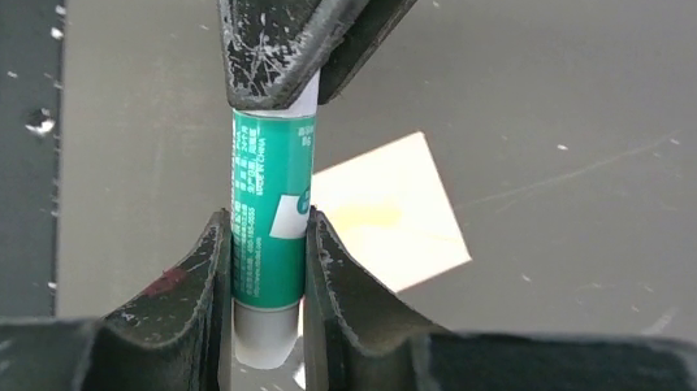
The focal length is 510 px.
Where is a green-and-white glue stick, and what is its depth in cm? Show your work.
Location: (271, 139)
Edges: (232, 217), (306, 222)
Span in the image = sqrt((306 - 232)^2 + (222 - 217)^2) = 74 px
Actual span: about 1.8 cm
Distance from the camera = focal length * actual span / span in the image = 510 * 1.8 / 74 = 12.4 cm
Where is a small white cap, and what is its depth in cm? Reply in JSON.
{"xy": [265, 334], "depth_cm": 12.5}
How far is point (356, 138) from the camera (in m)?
0.40
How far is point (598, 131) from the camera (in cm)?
42.9
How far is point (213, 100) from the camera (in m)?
0.39
